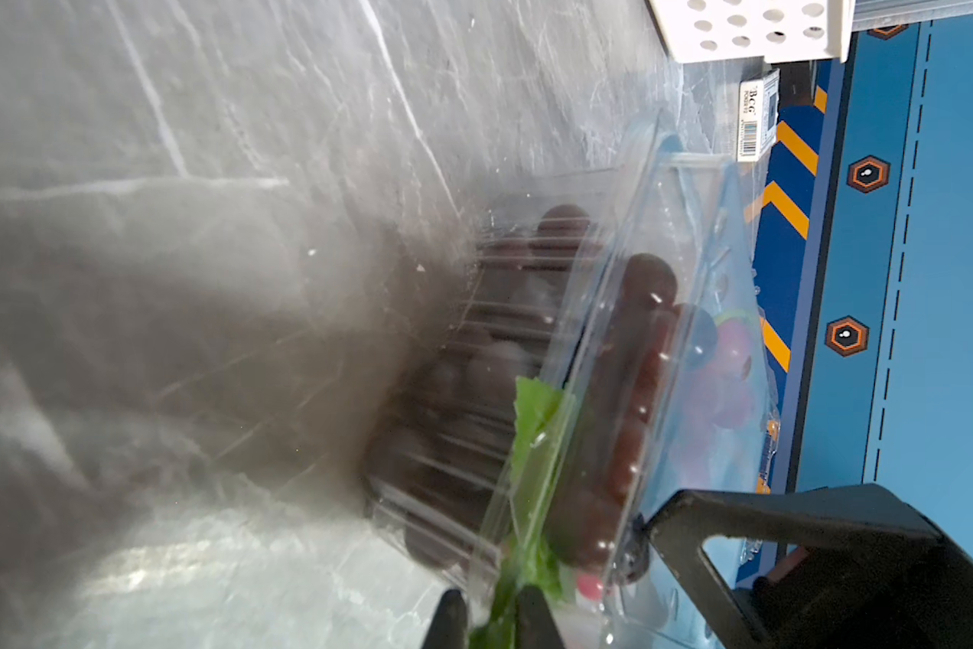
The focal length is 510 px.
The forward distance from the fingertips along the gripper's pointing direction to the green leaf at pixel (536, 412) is 2.9 cm.
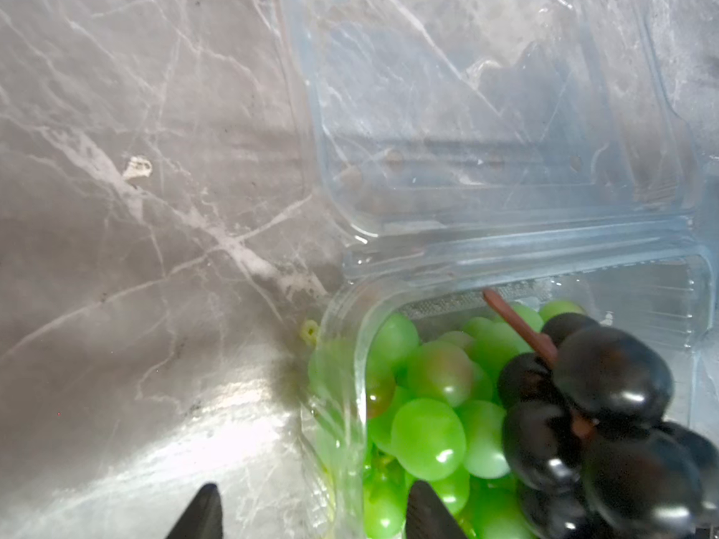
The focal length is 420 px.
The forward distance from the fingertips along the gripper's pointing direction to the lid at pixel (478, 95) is 12.4 cm.
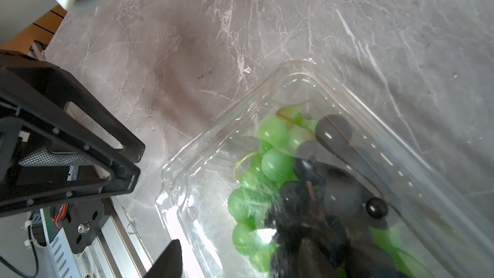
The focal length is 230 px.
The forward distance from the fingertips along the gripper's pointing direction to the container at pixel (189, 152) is 13.3 cm.
